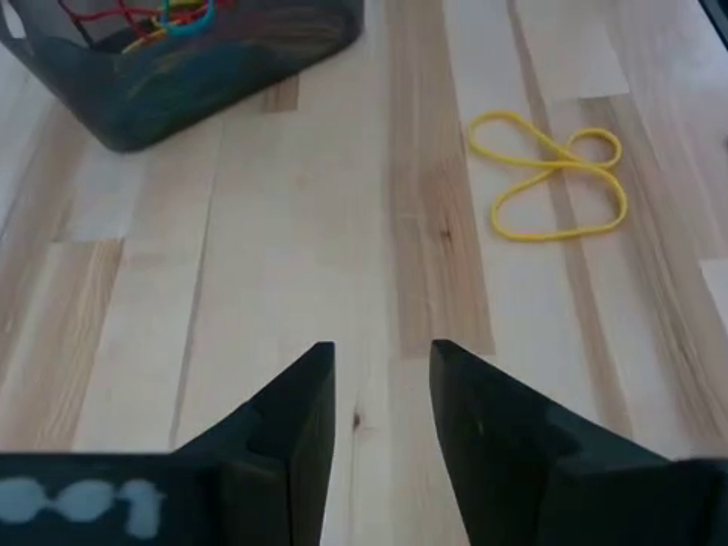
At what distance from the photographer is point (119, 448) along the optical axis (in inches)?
7.81

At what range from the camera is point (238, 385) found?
20.6 centimetres

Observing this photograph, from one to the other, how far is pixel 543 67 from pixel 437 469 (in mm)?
223

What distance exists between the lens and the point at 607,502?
5.0 centimetres

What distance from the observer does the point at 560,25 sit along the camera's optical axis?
0.964ft

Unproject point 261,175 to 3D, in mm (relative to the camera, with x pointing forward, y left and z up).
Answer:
(264, 56, 53)

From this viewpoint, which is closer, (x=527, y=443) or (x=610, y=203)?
(x=527, y=443)

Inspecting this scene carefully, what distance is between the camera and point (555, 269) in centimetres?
21.6

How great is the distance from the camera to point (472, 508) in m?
0.083

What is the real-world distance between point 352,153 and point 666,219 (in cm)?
15.1

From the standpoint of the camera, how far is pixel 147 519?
35 mm

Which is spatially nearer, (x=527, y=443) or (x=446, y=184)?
(x=527, y=443)

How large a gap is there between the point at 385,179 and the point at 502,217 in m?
0.061

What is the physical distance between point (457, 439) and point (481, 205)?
0.542 ft

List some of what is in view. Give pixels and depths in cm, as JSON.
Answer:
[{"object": "bin", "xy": [187, 61], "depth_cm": 26.3}]

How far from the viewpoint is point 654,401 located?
0.605 feet

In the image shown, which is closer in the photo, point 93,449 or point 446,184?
point 93,449

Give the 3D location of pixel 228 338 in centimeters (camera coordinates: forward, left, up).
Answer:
(21.7, 6.1, -3.0)
